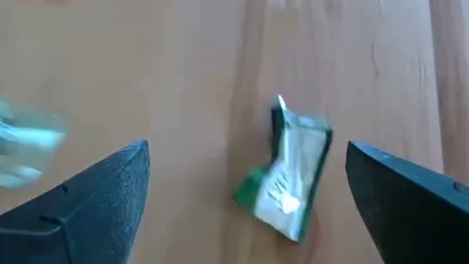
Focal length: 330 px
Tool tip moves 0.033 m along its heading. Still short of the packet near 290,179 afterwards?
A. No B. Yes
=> A.
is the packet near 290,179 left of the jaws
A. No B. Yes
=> A.
